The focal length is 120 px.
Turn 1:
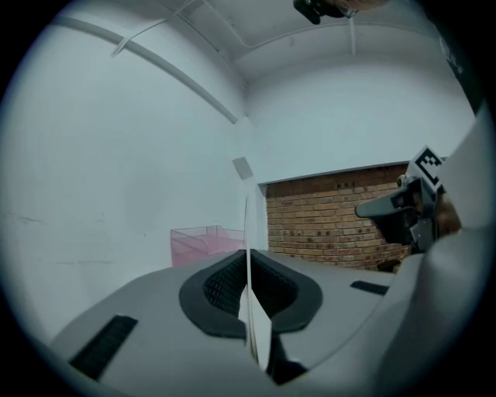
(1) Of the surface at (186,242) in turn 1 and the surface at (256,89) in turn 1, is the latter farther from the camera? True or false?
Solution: True.
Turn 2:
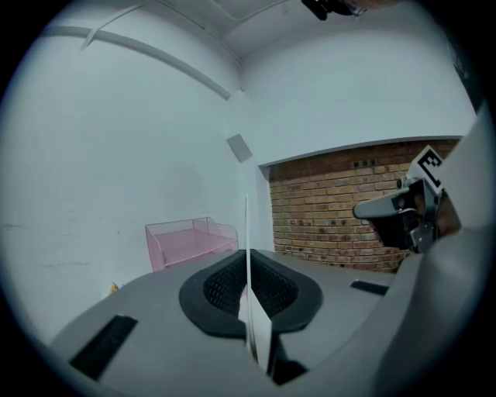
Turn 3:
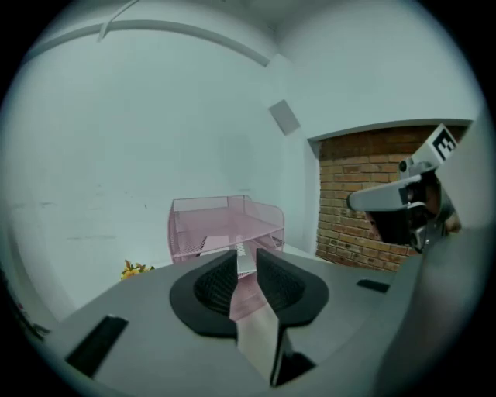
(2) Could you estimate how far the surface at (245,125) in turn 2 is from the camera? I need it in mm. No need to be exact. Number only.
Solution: 853
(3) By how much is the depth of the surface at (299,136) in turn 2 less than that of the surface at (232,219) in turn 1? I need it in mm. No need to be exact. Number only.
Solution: 250
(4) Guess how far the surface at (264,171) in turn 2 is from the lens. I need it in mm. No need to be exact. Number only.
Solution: 1003
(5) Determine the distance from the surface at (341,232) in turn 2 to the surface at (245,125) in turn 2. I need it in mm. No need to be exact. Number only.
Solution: 1094
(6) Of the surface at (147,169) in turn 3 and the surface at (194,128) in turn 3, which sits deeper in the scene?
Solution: surface at (194,128) in turn 3
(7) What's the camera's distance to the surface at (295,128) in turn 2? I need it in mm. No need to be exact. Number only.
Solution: 747
